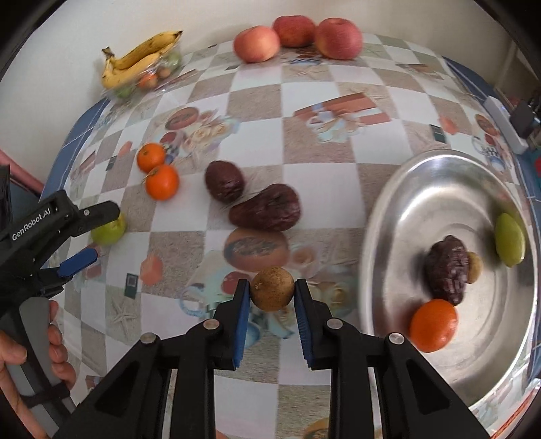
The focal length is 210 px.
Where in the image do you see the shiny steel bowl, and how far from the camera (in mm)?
(399, 216), 141 mm

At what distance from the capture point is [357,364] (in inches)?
2.14

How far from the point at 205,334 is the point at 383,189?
0.443 ft

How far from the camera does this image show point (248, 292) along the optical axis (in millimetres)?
116

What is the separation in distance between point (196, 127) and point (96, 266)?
0.214 meters

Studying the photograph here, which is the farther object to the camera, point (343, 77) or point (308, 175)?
point (343, 77)

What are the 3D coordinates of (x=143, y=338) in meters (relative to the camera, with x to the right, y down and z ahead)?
(-0.052, 0.044, 0.065)

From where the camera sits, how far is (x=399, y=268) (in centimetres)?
13.6

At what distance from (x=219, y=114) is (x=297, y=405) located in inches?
11.88

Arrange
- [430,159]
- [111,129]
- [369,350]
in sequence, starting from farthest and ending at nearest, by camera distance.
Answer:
[111,129] > [430,159] > [369,350]

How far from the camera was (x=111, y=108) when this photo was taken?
32.3 centimetres

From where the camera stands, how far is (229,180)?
0.152 metres

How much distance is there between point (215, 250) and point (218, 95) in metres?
0.207

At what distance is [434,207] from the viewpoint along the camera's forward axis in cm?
14.2

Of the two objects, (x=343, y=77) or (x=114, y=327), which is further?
(x=343, y=77)

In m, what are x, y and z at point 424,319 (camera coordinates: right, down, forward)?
(0.104, 0.059, 0.102)

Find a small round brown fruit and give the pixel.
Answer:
[272, 289]

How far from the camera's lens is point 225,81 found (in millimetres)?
234

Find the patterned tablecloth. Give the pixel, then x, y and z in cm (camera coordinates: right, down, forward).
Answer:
[304, 101], at (3.9, -14.5, 19.6)

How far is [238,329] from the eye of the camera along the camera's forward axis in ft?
0.264
